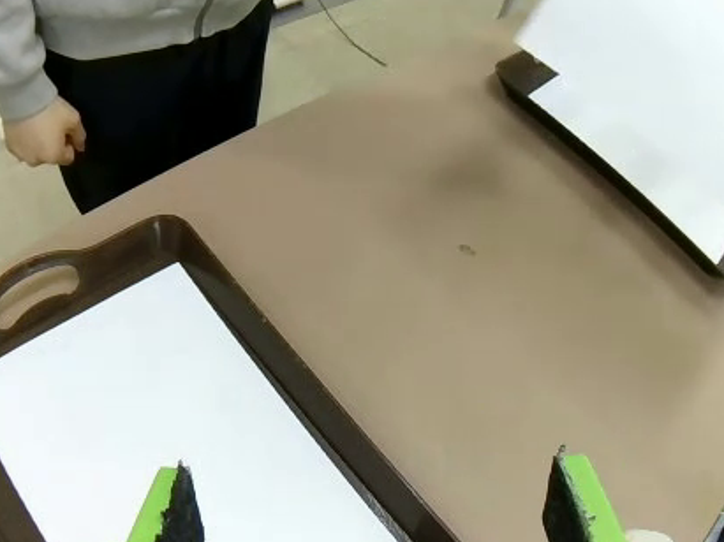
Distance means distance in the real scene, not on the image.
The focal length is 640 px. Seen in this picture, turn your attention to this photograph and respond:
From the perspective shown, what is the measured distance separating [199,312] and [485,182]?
1.086 feet

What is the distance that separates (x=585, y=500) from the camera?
0.113m

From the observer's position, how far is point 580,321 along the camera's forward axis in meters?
0.588

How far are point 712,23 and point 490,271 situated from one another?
308 millimetres

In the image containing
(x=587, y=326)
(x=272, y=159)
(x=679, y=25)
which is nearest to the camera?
(x=679, y=25)

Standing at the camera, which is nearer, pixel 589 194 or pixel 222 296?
pixel 222 296

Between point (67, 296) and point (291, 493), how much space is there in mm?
246

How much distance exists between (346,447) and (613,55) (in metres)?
0.352

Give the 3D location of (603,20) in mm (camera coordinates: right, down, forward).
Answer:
(176, -183, 416)

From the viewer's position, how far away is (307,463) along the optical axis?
460 millimetres

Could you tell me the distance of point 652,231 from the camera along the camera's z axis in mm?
674

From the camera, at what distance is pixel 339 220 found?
1.964ft

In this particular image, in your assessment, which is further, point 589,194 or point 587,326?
point 589,194

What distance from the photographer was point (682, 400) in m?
0.560

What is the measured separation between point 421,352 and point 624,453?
20.7cm

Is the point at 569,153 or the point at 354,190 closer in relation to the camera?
the point at 354,190

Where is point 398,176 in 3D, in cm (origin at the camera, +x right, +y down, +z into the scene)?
(3.8, -9.6, 64.2)

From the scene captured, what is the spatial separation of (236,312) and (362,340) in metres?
0.108

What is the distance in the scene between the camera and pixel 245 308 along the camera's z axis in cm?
50.3

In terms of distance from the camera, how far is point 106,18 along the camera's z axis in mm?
577

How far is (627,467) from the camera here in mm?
511

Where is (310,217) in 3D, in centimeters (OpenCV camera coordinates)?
(-4.8, -5.1, 59.4)

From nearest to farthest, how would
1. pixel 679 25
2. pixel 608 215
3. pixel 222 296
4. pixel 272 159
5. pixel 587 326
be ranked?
pixel 679 25
pixel 222 296
pixel 587 326
pixel 272 159
pixel 608 215
